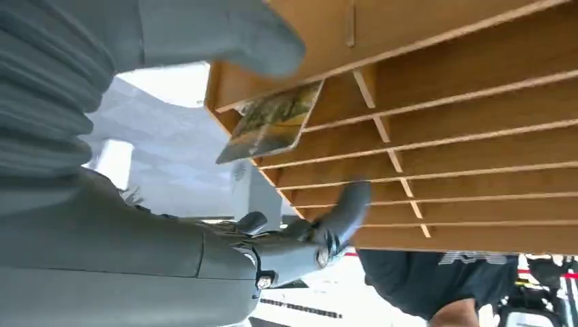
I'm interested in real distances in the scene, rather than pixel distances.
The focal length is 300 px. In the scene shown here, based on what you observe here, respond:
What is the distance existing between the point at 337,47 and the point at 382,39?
22 mm

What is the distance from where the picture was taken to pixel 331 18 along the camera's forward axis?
14.9 cm

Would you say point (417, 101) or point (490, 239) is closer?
point (417, 101)

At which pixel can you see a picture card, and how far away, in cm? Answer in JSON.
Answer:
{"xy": [272, 122], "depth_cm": 14.9}

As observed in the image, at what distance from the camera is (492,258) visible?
2.604 feet

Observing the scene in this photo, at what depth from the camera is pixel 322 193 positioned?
23.5 centimetres

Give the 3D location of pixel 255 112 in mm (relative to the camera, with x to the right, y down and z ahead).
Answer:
(-20, -30, 170)

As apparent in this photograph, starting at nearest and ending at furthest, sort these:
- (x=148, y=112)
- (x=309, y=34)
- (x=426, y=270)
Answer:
(x=309, y=34) < (x=426, y=270) < (x=148, y=112)

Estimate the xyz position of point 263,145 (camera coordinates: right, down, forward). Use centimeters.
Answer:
(-1.3, -1.0, 14.0)

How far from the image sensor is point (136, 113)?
2159mm

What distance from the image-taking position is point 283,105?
15.5cm

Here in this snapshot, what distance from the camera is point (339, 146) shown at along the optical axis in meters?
0.182

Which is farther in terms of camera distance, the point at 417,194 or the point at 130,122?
the point at 130,122

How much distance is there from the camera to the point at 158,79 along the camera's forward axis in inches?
8.93

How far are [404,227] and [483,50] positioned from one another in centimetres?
14.8

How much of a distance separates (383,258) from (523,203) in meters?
0.622

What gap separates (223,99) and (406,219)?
5.98 inches

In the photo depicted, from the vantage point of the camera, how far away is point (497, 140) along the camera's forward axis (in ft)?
0.502
